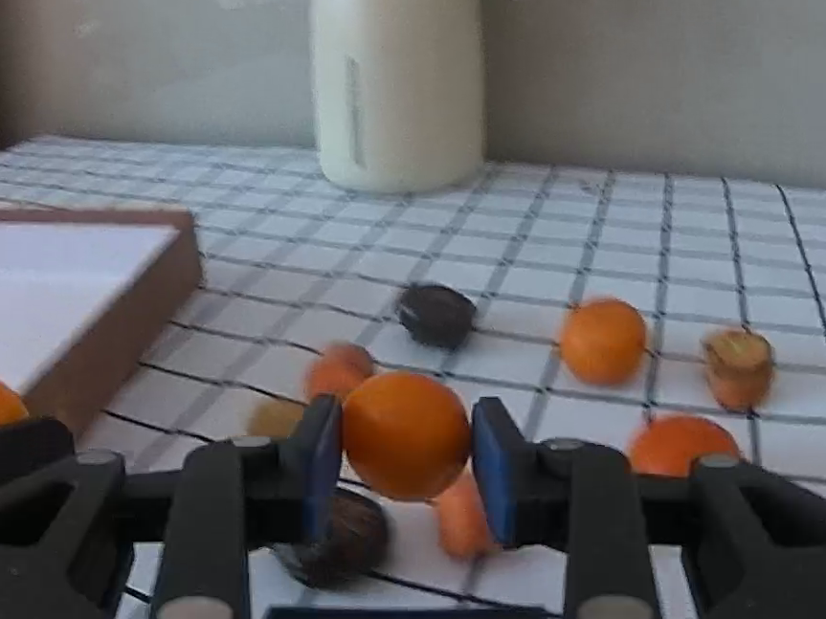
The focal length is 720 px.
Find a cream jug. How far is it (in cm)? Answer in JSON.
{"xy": [399, 20], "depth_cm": 48.6}
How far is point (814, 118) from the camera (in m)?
0.51
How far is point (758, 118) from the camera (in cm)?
52.7
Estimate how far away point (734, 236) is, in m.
0.44
